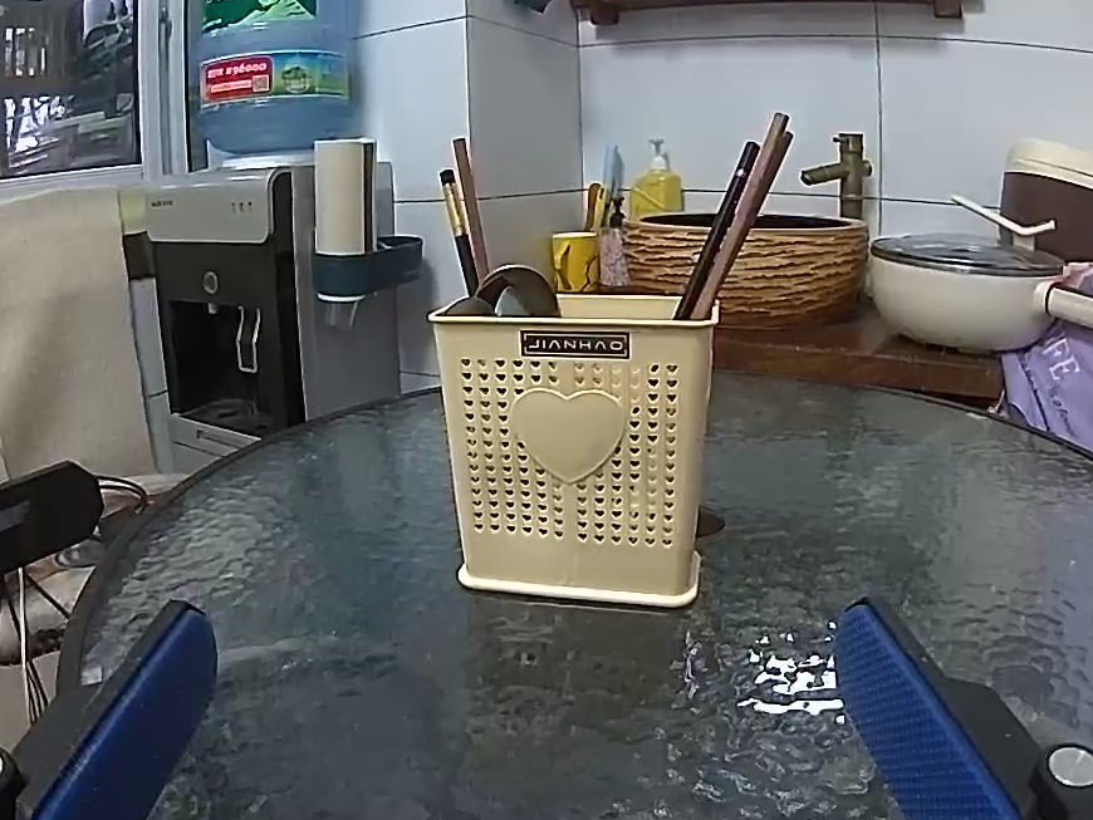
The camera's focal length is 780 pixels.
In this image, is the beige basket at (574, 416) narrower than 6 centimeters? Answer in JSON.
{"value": false}

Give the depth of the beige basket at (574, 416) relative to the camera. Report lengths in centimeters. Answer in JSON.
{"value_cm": 38}

